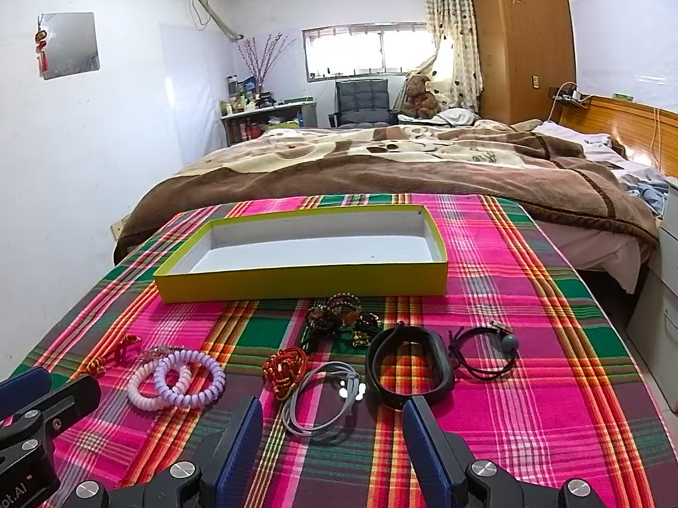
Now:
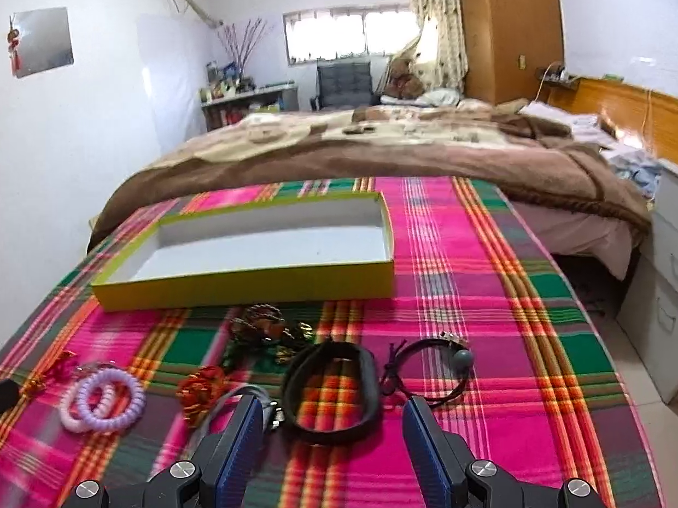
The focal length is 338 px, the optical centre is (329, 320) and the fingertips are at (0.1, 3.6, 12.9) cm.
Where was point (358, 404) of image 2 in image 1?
[429, 378]
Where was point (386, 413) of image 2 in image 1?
[455, 383]
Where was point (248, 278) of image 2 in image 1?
[310, 273]
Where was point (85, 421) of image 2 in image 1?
[163, 398]
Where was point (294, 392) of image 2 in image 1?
[376, 368]
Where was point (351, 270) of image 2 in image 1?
[409, 268]
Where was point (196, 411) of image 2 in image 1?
[286, 384]
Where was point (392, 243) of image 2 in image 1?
[443, 248]
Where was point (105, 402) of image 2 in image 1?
[183, 381]
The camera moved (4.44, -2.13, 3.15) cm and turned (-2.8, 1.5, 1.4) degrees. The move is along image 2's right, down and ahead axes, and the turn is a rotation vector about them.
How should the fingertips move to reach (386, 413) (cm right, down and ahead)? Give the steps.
Same point in image 1: (455, 383)
Lens distortion: too large to triangulate
Depth ~ 17.7 cm
Right of the camera ~ 3.1 cm
Down from the camera ~ 5.1 cm
From the fingertips = (right, down, depth) - fingertips = (3.1, 5.1, 17.7) - (0.1, 3.6, 12.9) = (3.0, 1.5, 4.8) cm
Between the fingers? no
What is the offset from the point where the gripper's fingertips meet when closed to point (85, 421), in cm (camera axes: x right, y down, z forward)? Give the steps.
Same point in image 1: (163, 398)
Lens distortion: too large to triangulate
Depth ~ 17.0 cm
Right of the camera ~ -15.9 cm
Down from the camera ~ 6.6 cm
From the fingertips = (right, down, depth) - fingertips = (-15.9, 6.6, 17.0) - (0.1, 3.6, 12.9) = (-16.0, 3.0, 4.1) cm
Between the fingers? no
